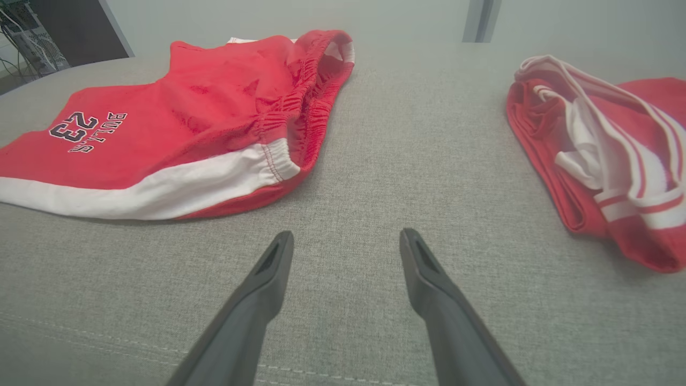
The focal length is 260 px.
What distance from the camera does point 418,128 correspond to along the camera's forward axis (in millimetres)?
211

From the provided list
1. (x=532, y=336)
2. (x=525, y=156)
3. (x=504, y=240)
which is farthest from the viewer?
(x=525, y=156)

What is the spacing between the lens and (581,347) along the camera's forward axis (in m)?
0.108

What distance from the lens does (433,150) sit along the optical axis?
194 millimetres

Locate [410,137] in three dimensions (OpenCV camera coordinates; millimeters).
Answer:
(54, -42, 204)

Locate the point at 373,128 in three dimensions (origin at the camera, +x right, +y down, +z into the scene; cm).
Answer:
(2.6, -5.2, 21.5)

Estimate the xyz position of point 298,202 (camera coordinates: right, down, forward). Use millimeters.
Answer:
(-28, 7, 172)

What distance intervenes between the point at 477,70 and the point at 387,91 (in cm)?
10.8

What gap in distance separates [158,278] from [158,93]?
21.2cm

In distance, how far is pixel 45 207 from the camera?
0.656 feet

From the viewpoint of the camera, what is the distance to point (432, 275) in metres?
0.081

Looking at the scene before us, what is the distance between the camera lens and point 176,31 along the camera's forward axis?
2.247 feet

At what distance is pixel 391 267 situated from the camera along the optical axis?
5.53 inches

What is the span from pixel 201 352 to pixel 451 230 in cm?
13.3

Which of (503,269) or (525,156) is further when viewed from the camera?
(525,156)

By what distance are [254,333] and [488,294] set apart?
112 mm

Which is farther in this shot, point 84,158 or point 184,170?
point 84,158

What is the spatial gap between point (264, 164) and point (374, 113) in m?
0.116

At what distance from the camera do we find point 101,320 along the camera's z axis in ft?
0.482

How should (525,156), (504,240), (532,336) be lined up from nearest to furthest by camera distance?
1. (532,336)
2. (504,240)
3. (525,156)

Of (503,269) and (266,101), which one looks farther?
(266,101)

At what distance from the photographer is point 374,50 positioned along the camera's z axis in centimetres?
32.8

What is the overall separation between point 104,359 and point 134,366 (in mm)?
20
